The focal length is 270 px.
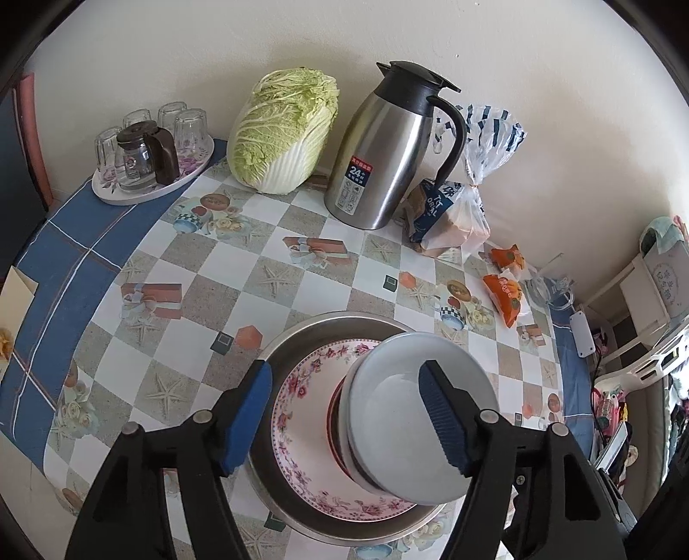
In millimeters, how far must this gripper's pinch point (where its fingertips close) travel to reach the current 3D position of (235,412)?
64

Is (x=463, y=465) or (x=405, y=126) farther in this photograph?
(x=405, y=126)

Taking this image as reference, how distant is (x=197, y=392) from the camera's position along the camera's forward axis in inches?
9.05

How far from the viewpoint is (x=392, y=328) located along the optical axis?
0.909 ft

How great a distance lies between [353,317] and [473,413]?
0.636 feet

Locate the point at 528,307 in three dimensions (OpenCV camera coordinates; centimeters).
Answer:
(35.3, 2.2, 41.5)

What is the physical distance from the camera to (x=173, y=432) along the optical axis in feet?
0.21

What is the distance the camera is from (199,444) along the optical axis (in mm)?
60

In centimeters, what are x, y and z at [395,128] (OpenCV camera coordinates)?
(6.7, -21.9, 29.1)

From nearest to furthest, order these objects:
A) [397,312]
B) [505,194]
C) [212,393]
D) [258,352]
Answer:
1. [212,393]
2. [258,352]
3. [397,312]
4. [505,194]

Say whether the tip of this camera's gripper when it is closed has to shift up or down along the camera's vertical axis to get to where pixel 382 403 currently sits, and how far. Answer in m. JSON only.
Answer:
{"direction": "down", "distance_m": 0.033}

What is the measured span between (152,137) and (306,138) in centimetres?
24.3

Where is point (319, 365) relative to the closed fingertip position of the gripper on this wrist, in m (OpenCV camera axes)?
(-0.023, 0.030, 0.111)

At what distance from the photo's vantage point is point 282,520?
144 mm

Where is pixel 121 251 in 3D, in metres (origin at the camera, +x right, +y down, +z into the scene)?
(-0.316, -0.063, 0.272)

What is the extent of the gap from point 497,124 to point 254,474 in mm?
473

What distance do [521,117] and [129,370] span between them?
68.4 cm

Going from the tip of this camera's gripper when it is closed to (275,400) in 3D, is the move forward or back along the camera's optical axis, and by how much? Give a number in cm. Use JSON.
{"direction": "forward", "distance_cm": 7.0}

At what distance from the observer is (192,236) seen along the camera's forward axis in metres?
0.32

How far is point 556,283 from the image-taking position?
450mm

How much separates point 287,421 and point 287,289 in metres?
0.17

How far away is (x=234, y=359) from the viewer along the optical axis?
26.1 centimetres

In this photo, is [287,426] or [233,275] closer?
[287,426]

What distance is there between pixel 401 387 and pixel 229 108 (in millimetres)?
569

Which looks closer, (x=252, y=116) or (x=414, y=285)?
(x=252, y=116)

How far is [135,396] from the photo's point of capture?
0.20 metres

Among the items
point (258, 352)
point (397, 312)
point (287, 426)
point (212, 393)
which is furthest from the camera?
point (397, 312)
